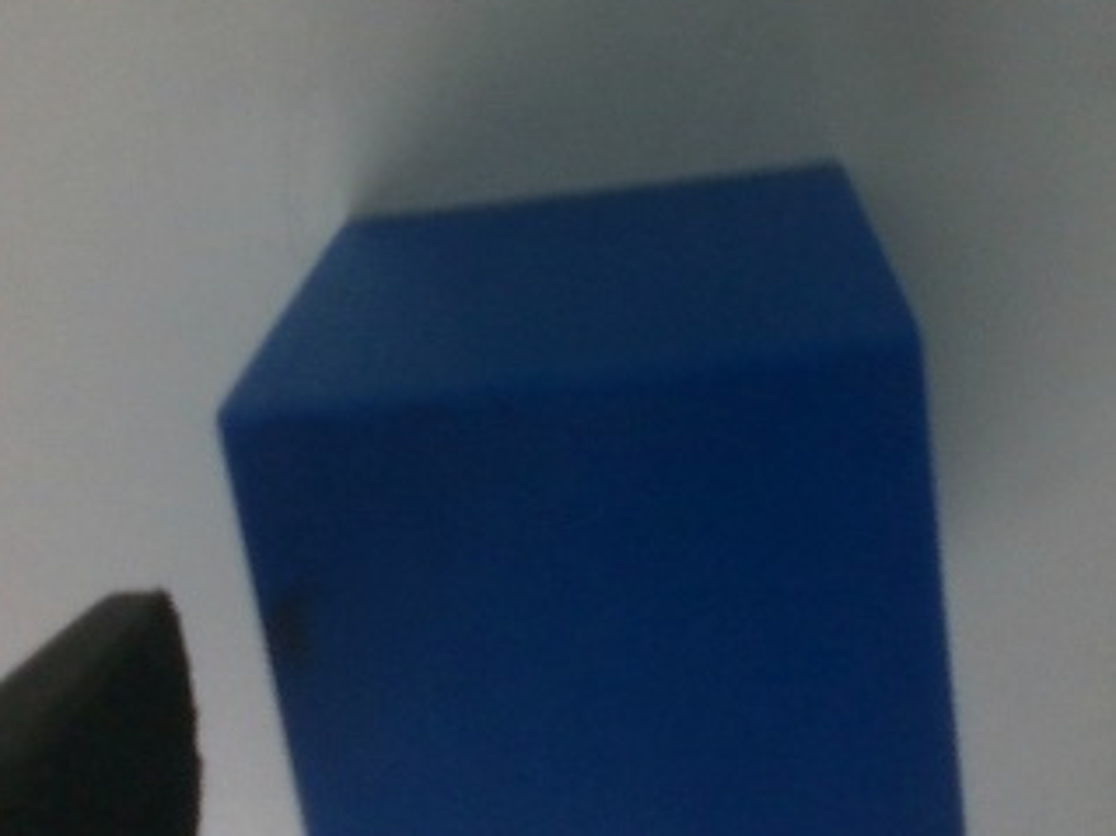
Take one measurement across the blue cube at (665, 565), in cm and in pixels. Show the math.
True size ~ 5.3 cm
Endpoints: (261, 602), (937, 541)
Size in pixels = sqrt((937 - 261)**2 + (602 - 541)**2) = 679 px
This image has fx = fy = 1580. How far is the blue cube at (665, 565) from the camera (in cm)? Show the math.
Distance from the camera = focal length * true size / size in pixels = 1580 * 5.3 / 679 = 12.3 cm
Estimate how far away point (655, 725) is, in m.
0.13
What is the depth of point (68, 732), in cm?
9.9
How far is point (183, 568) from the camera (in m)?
0.19
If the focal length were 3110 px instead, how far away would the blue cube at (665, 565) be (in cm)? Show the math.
Distance from the camera = focal length * true size / size in pixels = 3110 * 5.3 / 679 = 24.3 cm
